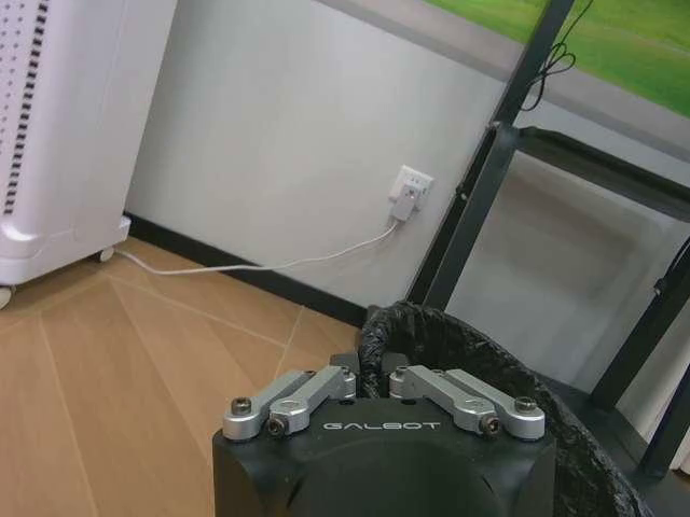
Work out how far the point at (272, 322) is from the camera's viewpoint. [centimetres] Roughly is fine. approx. 99 cm
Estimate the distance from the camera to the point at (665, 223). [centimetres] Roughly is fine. approx. 103 cm
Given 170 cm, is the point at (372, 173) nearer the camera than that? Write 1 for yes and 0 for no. 1
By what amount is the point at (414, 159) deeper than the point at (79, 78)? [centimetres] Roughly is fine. approx. 43 cm
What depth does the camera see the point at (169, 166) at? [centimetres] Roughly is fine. approx. 107 cm
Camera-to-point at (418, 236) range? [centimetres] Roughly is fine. approx. 108 cm
